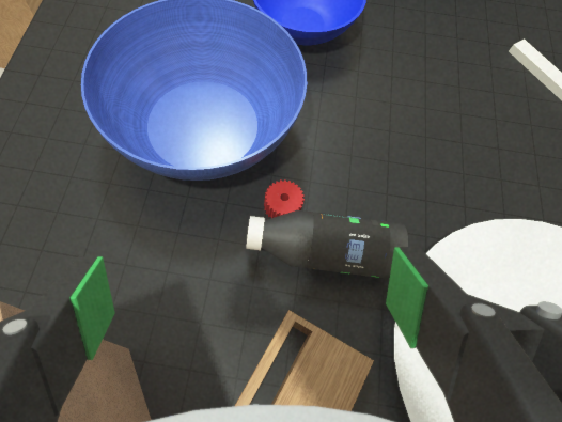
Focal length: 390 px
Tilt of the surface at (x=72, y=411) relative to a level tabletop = 90 deg
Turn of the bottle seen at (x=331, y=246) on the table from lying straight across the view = 5 deg
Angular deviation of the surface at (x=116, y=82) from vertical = 30 deg
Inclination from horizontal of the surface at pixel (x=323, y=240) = 20 deg
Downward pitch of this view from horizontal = 64 deg
